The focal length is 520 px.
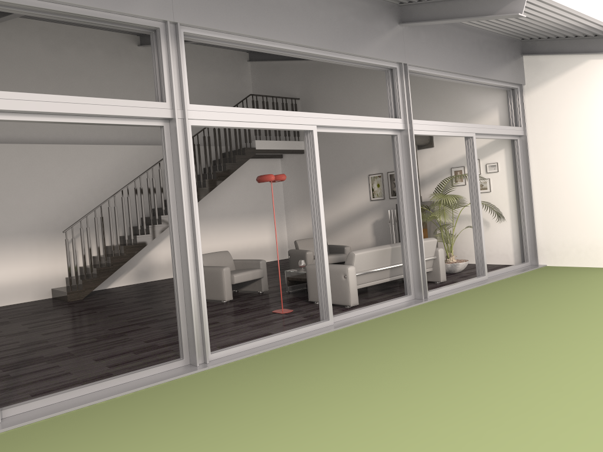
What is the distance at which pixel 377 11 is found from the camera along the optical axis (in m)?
6.43

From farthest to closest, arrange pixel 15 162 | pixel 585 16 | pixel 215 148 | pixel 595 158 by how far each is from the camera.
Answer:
pixel 215 148 → pixel 15 162 → pixel 595 158 → pixel 585 16

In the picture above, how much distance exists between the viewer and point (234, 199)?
12969 mm

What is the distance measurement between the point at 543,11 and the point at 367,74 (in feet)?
17.2

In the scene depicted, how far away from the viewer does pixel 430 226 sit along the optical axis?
974cm

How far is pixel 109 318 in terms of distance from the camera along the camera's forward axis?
738cm

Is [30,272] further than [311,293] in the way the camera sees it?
Yes

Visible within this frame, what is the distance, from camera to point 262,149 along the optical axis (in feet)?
40.7

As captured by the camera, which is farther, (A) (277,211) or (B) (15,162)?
(A) (277,211)

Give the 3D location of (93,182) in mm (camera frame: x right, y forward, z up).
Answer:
(-4290, 10785, 489)

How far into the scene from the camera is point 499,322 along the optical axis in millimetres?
5294

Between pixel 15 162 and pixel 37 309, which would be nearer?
pixel 37 309

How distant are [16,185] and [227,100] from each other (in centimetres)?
602

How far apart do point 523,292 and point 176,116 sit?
487cm

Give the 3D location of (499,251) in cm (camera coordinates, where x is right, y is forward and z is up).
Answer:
(356, 937, -82)

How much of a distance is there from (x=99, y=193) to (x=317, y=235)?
6731 millimetres

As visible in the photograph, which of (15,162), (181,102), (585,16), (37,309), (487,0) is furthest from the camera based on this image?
(15,162)

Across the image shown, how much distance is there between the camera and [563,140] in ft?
27.6

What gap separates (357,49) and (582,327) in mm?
3786

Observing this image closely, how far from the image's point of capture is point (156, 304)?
8256 mm

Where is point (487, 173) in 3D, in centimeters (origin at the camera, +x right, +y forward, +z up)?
(337, 946, 59)

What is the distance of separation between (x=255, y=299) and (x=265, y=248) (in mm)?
5624

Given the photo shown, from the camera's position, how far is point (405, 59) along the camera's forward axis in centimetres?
674
